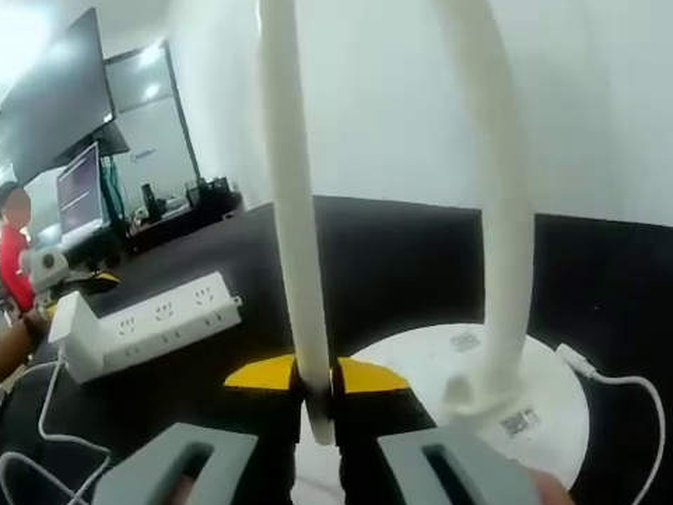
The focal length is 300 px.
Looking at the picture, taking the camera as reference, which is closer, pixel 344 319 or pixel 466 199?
pixel 344 319

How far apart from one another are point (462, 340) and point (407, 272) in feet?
0.43

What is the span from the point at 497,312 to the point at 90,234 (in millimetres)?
842

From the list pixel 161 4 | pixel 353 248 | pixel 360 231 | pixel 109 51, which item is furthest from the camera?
pixel 109 51

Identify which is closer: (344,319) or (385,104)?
(344,319)

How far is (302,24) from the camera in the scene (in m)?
0.53

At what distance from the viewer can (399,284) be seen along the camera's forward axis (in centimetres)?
26.6

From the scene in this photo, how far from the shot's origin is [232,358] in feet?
0.71

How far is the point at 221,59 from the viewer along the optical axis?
100.3 centimetres

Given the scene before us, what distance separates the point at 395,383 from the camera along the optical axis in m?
0.09

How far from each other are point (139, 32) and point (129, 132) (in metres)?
0.97

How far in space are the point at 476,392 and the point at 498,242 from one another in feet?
0.25

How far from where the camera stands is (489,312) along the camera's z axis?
3.91 inches

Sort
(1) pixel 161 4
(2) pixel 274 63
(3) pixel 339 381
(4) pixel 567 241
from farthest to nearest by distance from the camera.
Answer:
(1) pixel 161 4, (4) pixel 567 241, (3) pixel 339 381, (2) pixel 274 63

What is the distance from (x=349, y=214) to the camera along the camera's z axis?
530 millimetres

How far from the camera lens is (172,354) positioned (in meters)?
0.23

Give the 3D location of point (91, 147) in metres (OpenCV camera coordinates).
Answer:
(-0.698, -0.283, 0.588)

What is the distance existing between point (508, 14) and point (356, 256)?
35.6 centimetres

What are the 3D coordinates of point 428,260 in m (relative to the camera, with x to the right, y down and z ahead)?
(0.094, 0.010, 0.292)

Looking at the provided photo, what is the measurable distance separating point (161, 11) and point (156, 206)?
1855mm

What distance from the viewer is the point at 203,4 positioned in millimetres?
931

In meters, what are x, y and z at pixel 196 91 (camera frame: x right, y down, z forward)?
(-0.909, -1.040, 1.564)
